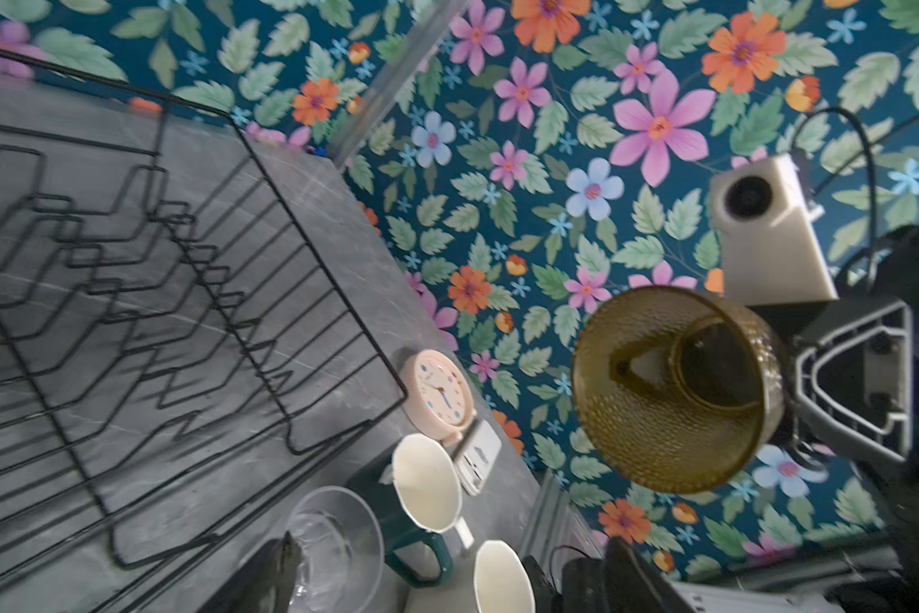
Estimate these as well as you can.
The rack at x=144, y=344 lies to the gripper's left.
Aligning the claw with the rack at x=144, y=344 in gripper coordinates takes 10.2 in to the left and 2.6 in down.
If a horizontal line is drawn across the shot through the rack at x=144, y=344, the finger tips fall below it.
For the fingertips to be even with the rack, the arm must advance 9.5 in.
